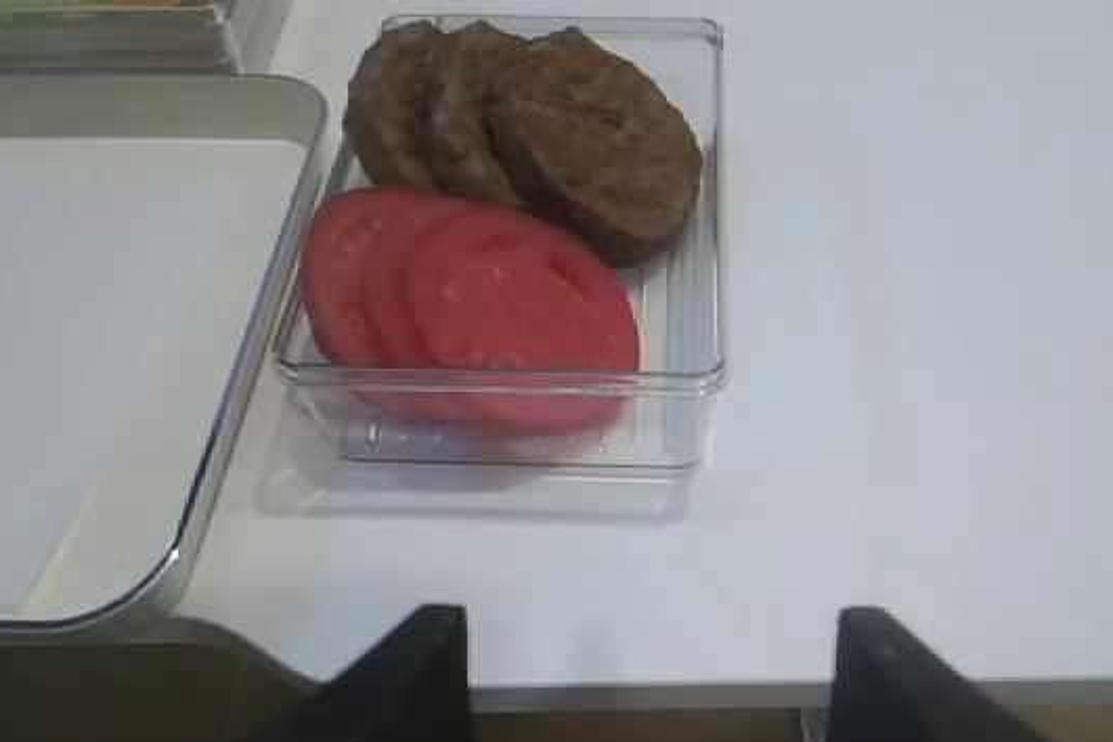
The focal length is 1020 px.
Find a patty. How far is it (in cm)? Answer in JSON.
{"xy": [600, 156], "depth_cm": 35.4}
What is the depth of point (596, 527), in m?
0.319
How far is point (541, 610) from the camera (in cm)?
30.2
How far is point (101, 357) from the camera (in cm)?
35.2
